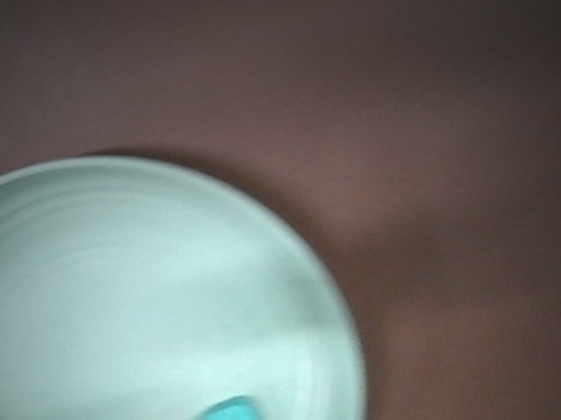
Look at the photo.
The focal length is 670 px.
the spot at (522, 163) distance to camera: 28cm.
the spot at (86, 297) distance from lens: 27cm.
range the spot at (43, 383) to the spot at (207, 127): 13cm.
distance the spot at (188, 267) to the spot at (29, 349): 8cm.
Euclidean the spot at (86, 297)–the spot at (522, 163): 19cm.
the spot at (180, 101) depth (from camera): 26cm.
